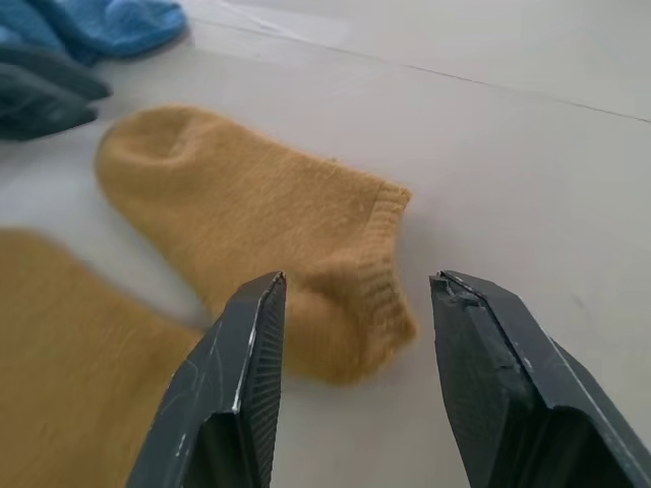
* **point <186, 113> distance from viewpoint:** 208 mm
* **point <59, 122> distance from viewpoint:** 236 mm
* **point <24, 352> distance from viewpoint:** 146 mm
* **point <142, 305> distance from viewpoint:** 158 mm
